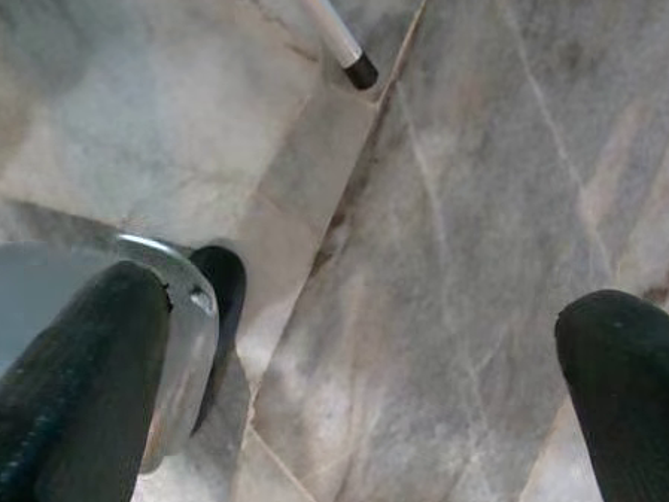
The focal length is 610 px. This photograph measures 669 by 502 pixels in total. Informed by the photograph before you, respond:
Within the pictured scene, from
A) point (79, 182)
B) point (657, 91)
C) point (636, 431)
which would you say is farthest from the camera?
point (657, 91)

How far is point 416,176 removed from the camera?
630mm

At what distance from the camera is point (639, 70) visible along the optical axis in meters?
0.669

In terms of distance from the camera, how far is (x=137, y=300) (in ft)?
0.285

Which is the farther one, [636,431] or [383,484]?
[383,484]

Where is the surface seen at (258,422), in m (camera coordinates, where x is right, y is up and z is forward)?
(-0.079, -0.177, 0.609)

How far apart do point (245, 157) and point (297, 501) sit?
1.182 ft

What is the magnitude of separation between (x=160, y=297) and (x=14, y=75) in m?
0.576

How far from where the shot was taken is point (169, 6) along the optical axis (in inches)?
23.26

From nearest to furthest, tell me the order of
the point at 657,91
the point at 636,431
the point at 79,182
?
the point at 636,431 → the point at 79,182 → the point at 657,91

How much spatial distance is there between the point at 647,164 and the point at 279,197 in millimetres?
404

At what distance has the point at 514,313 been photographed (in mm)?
648

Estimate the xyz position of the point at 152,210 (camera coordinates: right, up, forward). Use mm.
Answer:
(-180, 39, 590)

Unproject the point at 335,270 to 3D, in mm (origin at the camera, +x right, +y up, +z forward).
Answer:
(1, -21, 619)

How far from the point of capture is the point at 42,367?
65mm

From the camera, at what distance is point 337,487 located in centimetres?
62.2

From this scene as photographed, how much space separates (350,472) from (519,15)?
51.1cm

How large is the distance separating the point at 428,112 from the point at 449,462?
14.63 inches

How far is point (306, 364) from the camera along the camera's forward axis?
24.25 inches

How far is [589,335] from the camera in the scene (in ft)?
0.297

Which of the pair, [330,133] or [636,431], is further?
[330,133]

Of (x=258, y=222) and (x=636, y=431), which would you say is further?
(x=258, y=222)

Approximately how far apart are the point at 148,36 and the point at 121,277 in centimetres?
56.0
